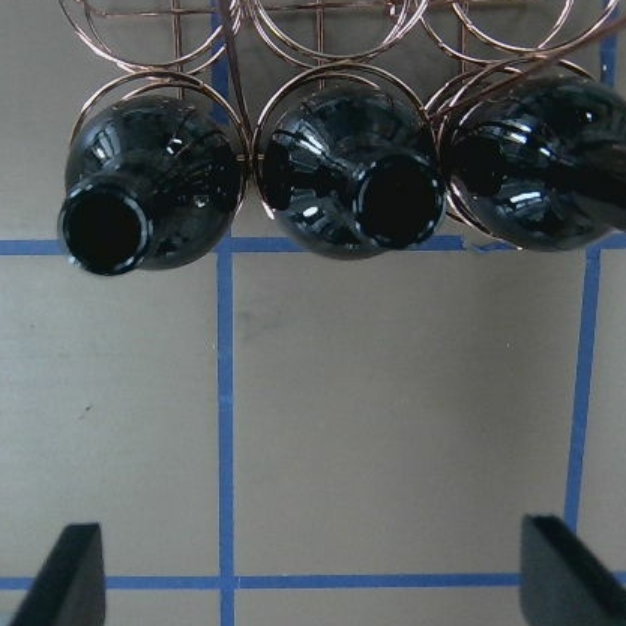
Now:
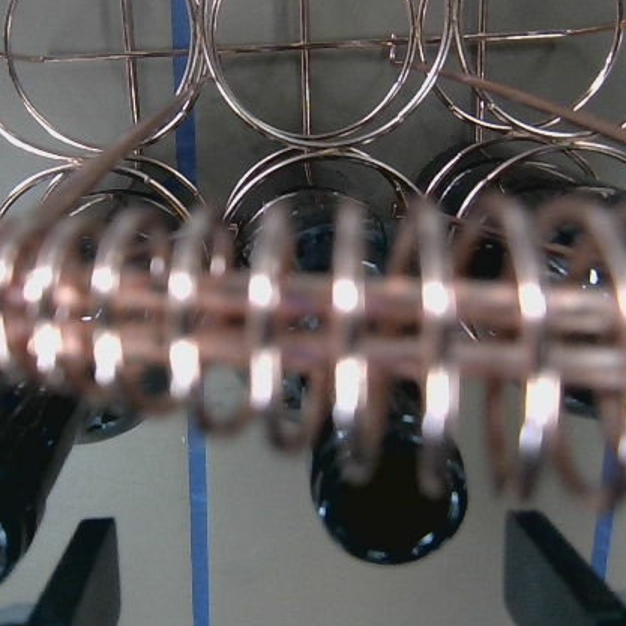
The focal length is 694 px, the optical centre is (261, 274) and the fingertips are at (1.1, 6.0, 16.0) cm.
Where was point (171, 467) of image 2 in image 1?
[203, 371]
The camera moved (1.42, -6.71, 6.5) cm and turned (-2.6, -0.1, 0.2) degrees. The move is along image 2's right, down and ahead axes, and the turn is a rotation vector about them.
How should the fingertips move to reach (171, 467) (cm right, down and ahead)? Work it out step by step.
In image 1: (203, 371)
Lens distortion: small
Without the rotation = (203, 371) rotated by (2.6, 0.1, -0.2) degrees = (205, 339)
Parallax in y = 339 - 467 = -128 px
Pixels from centre = 339 - 274 = 65 px
Depth = (focal length * move down - pixels from centre * move ahead) / parallax = (694 * (-6.71) - 65 * 6.5) / (-128) = (-4656.74 - 422.5) / (-128) = -5079.24 / (-128) = 39.7 cm
Right of the camera = (x - centre x) * depth / focal length = (171 - 261) * 39.7 / 694 = -5.1 cm
Down from the camera = (y - centre y) * depth / focal length = (467 - 274) * 39.7 / 694 = 11.0 cm
Offset = (right, down, depth) - fingertips = (-5.1, 11.0, 39.7) - (1.1, 6.0, 16.0) = (-6.2, 5.0, 23.7) cm
Would closing now pinch that exact spot? no
